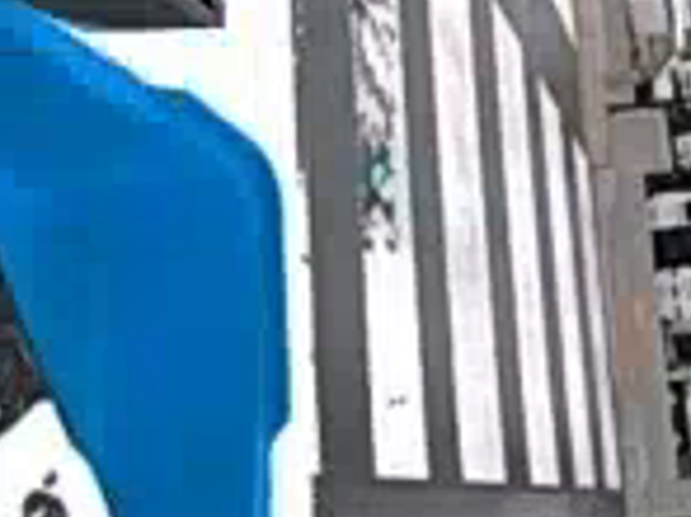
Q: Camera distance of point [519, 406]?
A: 407.0 centimetres
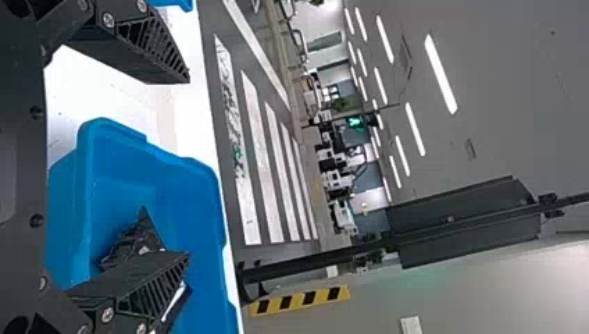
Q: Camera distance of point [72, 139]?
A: 32.7 centimetres
